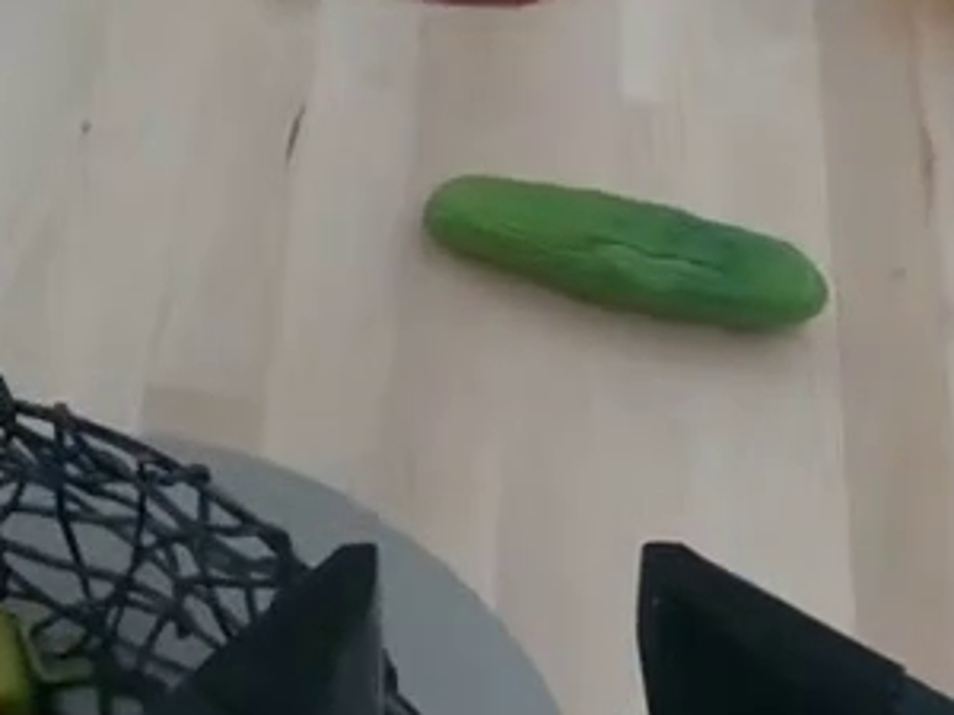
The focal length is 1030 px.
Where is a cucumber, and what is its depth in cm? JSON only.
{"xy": [621, 252], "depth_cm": 40.4}
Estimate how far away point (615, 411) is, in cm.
41.7
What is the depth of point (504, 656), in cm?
38.1
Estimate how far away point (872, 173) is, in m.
0.466
